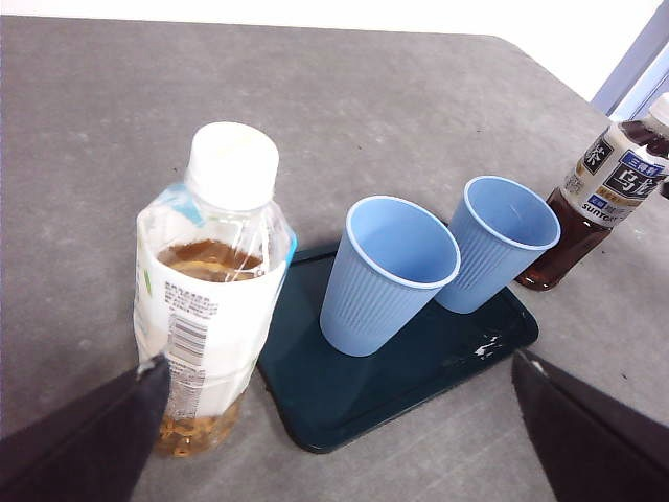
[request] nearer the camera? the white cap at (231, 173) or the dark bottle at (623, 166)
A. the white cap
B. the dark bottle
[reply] A. the white cap
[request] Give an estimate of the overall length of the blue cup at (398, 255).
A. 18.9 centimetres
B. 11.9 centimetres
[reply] B. 11.9 centimetres
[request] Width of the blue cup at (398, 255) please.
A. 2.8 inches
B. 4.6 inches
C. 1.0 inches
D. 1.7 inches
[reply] A. 2.8 inches
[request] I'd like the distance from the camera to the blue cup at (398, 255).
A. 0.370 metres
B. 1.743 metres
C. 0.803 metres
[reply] A. 0.370 metres
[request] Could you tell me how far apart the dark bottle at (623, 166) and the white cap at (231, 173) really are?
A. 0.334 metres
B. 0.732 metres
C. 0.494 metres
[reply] A. 0.334 metres
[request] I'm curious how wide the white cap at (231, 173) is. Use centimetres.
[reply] 2.9 centimetres
